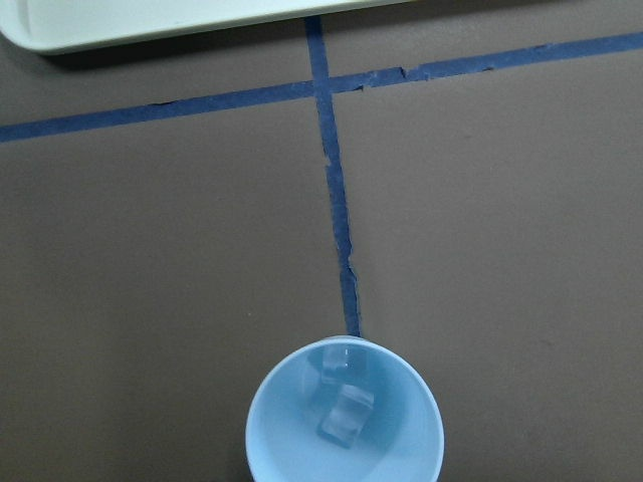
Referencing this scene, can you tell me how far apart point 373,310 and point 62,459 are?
0.653 ft

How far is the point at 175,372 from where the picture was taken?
268 mm

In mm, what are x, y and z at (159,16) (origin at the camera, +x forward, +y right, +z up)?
(278, -98, 134)

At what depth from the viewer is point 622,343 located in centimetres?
25.8

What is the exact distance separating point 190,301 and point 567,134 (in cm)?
23.8

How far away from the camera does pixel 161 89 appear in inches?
10.94

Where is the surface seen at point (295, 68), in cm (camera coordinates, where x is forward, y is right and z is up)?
(27.5, -1.6, 10.1)

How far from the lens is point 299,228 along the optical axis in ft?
0.885

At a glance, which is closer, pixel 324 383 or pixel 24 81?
pixel 324 383

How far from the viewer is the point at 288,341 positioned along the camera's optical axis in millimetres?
266

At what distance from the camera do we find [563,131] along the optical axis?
266 mm

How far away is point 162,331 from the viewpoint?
0.885ft

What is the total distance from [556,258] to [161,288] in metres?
0.227

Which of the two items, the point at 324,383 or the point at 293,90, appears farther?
the point at 293,90

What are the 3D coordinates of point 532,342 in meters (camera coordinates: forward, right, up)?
(0.260, 0.118, -0.058)

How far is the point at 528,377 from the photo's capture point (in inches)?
10.20

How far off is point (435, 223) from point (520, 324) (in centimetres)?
7.4

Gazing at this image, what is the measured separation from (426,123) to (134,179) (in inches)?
6.89

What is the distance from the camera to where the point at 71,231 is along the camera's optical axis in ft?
0.904

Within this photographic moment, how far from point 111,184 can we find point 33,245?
0.059 meters
